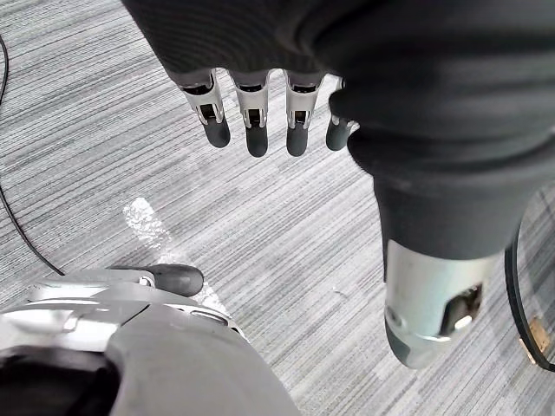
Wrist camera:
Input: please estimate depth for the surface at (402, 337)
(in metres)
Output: about 0.094 metres
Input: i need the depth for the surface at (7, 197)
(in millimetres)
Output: about 490 millimetres
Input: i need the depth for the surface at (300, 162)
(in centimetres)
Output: about 65.3 centimetres
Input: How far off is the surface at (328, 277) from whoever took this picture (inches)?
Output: about 24.7 inches
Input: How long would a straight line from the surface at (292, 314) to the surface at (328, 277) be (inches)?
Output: about 4.7 inches
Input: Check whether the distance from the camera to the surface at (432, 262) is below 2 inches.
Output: no
